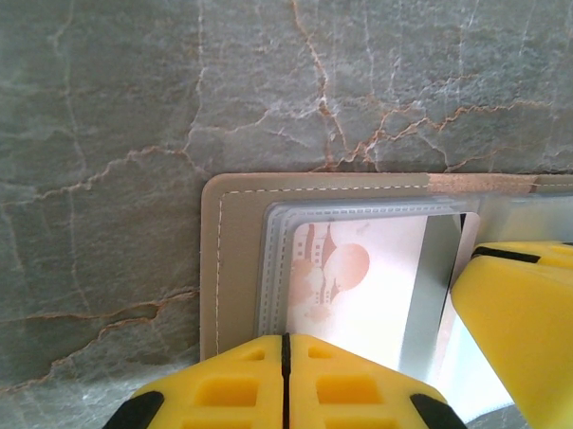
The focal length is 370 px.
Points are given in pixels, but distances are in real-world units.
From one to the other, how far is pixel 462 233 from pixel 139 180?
0.273 ft

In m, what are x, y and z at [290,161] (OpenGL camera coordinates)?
(0.001, 0.012, -0.084)

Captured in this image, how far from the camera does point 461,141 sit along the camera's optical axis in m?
0.102

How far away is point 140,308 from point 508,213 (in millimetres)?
103

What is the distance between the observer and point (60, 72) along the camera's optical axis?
6.1cm

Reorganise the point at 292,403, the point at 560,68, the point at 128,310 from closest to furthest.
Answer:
the point at 292,403
the point at 128,310
the point at 560,68

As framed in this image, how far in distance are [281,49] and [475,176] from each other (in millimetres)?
66

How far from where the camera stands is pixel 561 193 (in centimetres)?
12.1

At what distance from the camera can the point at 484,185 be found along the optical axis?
0.106m

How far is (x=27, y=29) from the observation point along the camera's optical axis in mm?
57

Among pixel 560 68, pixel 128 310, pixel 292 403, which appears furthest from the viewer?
pixel 560 68

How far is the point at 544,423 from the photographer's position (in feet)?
0.249

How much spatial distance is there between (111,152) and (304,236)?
0.043 m

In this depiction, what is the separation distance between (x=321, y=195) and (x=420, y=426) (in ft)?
0.163

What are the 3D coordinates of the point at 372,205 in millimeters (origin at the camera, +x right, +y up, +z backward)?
(20, 2, -89)

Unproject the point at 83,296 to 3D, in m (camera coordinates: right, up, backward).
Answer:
(-0.042, -0.017, -0.077)

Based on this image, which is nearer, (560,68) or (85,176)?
(85,176)

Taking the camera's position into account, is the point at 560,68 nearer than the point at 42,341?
No

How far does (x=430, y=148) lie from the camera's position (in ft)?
0.323

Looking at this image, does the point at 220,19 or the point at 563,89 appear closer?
the point at 220,19

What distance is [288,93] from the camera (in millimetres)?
78

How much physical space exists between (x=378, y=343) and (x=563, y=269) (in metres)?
0.049

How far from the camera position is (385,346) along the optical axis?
0.107 meters
